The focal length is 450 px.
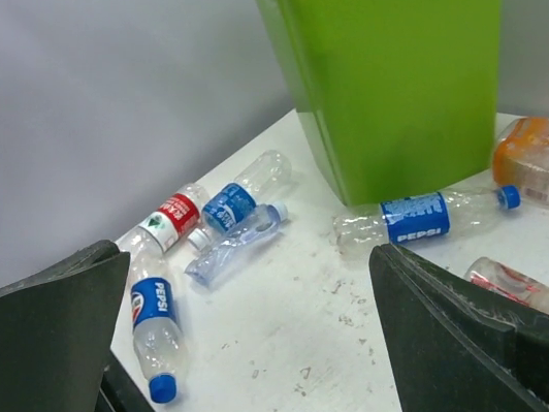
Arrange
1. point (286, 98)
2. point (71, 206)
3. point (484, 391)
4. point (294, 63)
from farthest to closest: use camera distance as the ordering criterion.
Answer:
point (286, 98) → point (71, 206) → point (294, 63) → point (484, 391)

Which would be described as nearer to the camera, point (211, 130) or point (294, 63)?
point (294, 63)

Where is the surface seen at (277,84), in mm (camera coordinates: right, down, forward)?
(5, -279, 1022)

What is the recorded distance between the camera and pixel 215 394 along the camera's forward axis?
0.513 m

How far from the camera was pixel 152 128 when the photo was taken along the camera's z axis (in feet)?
2.771

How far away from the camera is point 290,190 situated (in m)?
0.777

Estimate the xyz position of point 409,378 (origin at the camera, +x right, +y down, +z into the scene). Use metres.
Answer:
(0.035, 0.045, 0.118)

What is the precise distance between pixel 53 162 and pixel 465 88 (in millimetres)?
647

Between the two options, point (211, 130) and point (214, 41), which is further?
point (211, 130)

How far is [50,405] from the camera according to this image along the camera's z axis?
9.3 centimetres

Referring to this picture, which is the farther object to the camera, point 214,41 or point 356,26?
point 214,41

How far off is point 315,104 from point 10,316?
0.523m

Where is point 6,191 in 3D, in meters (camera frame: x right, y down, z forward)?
(-0.436, -0.023, 0.707)

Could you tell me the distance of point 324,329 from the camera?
21.15 inches

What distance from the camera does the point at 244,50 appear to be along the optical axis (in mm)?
933

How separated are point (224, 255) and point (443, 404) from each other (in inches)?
22.54

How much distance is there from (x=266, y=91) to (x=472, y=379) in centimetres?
96.7

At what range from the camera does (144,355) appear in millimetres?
539

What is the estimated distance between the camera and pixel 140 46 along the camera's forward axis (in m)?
0.784

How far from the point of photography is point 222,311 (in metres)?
0.609

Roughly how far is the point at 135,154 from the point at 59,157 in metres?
0.140

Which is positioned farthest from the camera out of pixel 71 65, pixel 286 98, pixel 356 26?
pixel 286 98

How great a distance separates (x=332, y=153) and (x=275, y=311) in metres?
0.225
